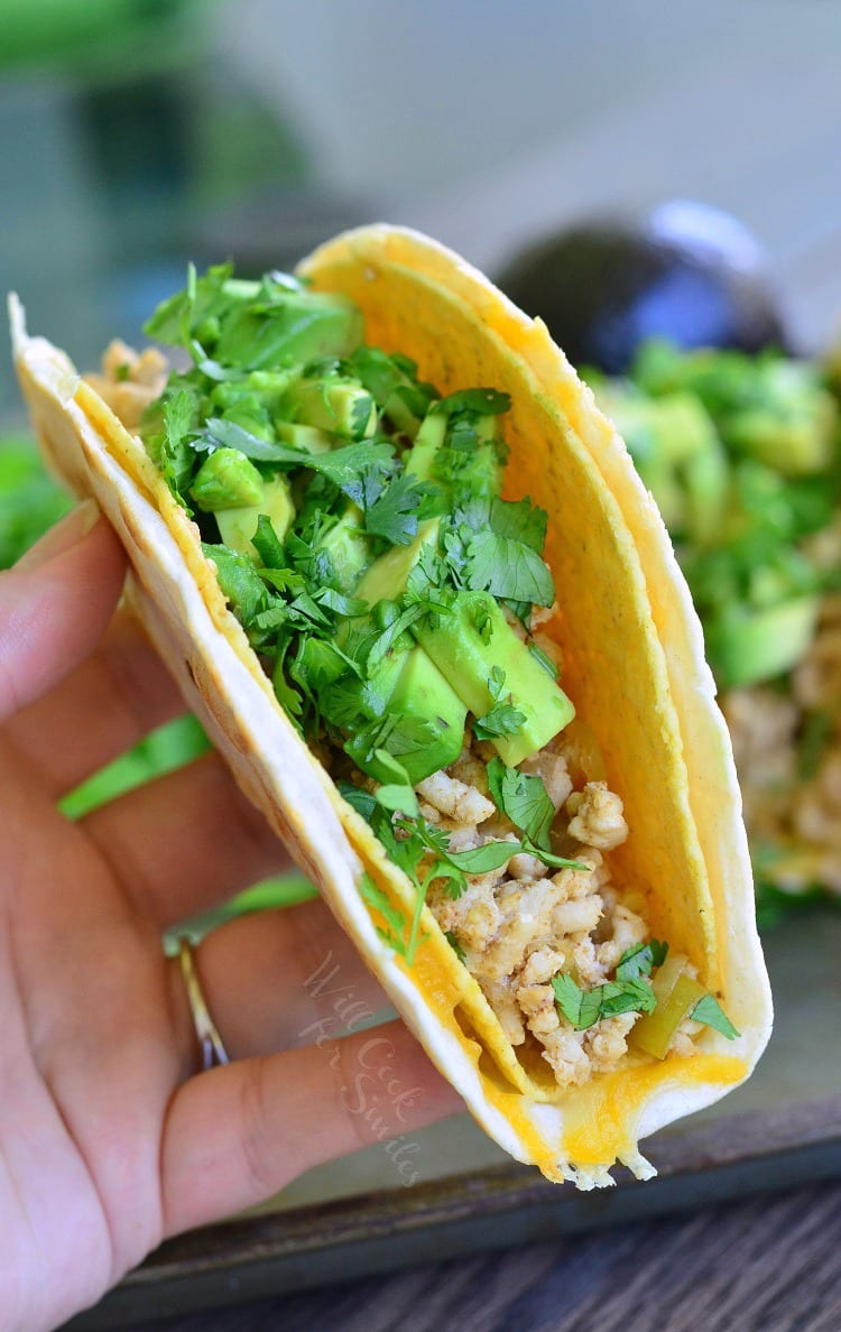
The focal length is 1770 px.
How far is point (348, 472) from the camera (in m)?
0.252
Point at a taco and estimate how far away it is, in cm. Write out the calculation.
Position in the image: (445, 673)
Endpoints: (219, 267), (685, 1112)
Size in pixels = √((685 − 219)² + (1112 − 267)²) = 965 px
True size ≈ 13.5 cm
Distance = focal length × true size / size in pixels = 1770 × 13.5 / 965 = 24.8 cm
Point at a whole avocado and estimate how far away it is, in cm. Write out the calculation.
Position in the image: (648, 287)
Endpoints: (499, 284), (770, 289)
Size in pixels = √((770 − 499)² + (289 − 284)²) = 271 px
True size ≈ 7.2 cm
Distance = focal length × true size / size in pixels = 1770 × 7.2 / 271 = 47.0 cm
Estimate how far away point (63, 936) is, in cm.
30.2
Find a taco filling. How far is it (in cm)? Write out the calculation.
Position in the image: (416, 653)
Endpoints: (210, 274), (636, 1060)
Size in pixels = √((636 − 210)² + (1060 − 274)²) = 894 px
True size ≈ 12.6 cm
Distance = focal length × true size / size in pixels = 1770 × 12.6 / 894 = 24.9 cm
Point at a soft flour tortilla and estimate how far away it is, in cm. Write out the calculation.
Position in the image: (606, 686)
Endpoints: (305, 267), (685, 1112)
Size in pixels = √((685 − 305)² + (1112 − 267)²) = 927 px
True size ≈ 12.8 cm
Distance = focal length × true size / size in pixels = 1770 × 12.8 / 927 = 24.4 cm
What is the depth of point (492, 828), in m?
0.250
